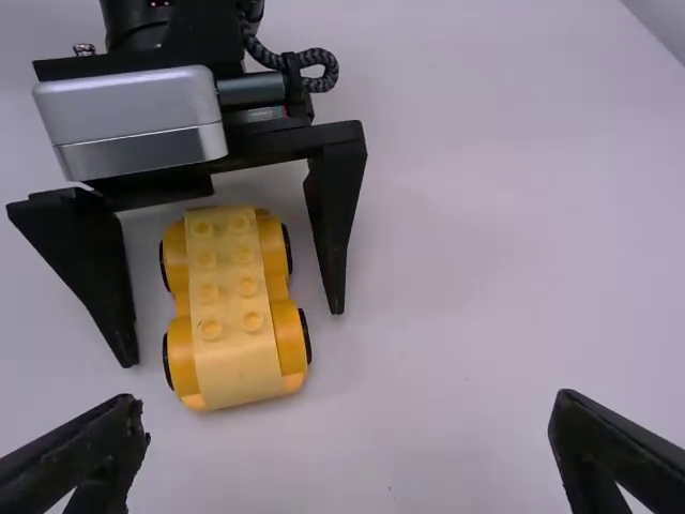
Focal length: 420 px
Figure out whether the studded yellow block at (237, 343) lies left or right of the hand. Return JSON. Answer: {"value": "left"}
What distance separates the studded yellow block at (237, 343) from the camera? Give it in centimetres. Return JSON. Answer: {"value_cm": 16.3}
